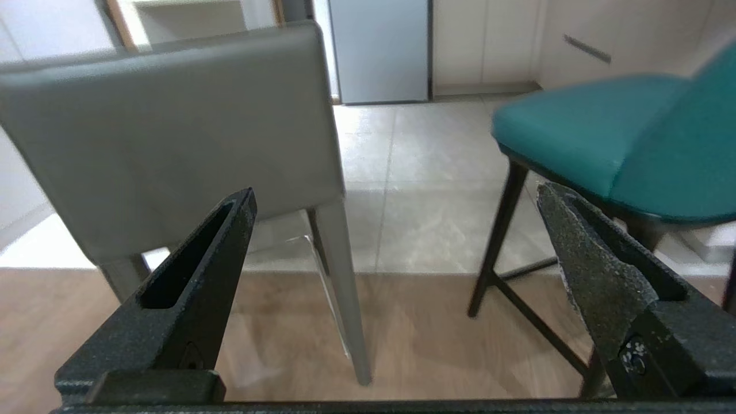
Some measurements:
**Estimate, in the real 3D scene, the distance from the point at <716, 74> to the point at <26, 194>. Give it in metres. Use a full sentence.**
Measured in 3D, the distance from the point at <716, 74> to the point at <26, 194> is 2.18 m.

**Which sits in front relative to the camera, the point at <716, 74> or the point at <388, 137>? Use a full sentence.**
Of the two, the point at <716, 74> and the point at <388, 137>, the one nearest the camera is the point at <716, 74>.

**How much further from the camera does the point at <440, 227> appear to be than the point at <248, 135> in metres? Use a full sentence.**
Taking the point at <248, 135> as the reference, the point at <440, 227> is farther away by 0.89 m.

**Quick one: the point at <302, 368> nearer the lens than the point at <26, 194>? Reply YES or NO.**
YES

